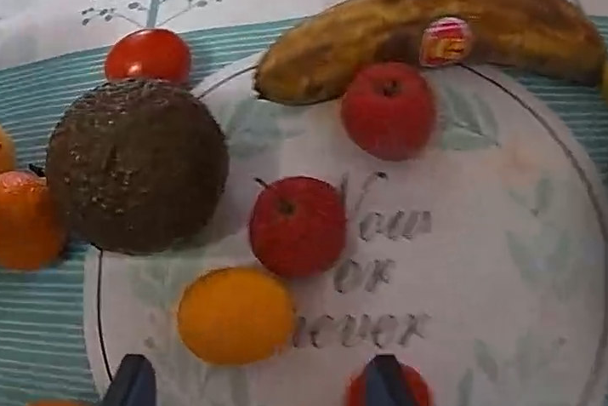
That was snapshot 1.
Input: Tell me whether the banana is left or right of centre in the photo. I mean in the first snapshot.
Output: right
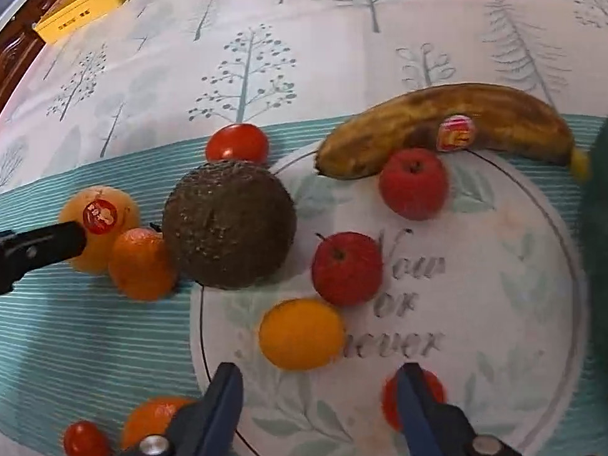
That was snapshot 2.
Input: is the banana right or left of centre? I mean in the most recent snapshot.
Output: right
